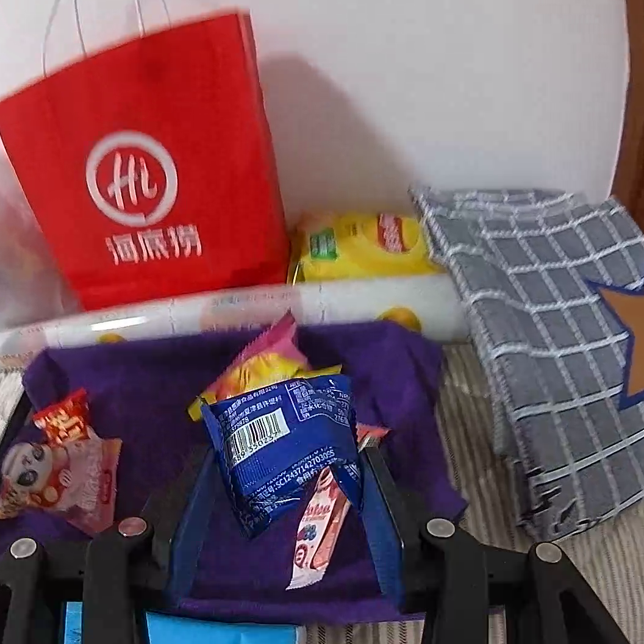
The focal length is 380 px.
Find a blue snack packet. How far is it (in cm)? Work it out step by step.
Location: (285, 440)
Endpoints: (223, 472), (354, 432)
Apparent span = sqrt((354 - 223)^2 + (472 - 432)^2) = 137 px
True span ≈ 4.2 cm
Depth = focal length * true span / apparent span = 380 * 4.2 / 137 = 11.6 cm
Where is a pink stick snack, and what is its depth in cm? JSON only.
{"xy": [319, 525], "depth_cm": 19.0}
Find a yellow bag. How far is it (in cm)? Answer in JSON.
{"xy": [364, 245], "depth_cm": 35.0}
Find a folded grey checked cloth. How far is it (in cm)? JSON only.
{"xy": [572, 324], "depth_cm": 24.6}
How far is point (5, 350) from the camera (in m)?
0.32
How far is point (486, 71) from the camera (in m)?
0.26
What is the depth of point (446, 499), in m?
0.18
